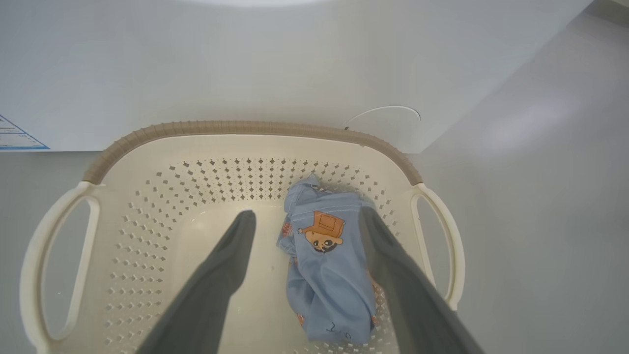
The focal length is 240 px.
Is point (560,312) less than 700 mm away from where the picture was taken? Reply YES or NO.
YES.

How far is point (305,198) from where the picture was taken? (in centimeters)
The depth of point (305,198) is 30 cm.

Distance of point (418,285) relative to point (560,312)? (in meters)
The real-world distance between point (560,312) and point (418,285) is approximately 0.52 m.

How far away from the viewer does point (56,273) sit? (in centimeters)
The z-distance from the camera to point (56,273) is 30 cm.

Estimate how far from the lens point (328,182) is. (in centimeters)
The camera is separated from point (328,182) by 31 cm.

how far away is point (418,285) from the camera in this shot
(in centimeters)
The depth of point (418,285) is 7 cm.

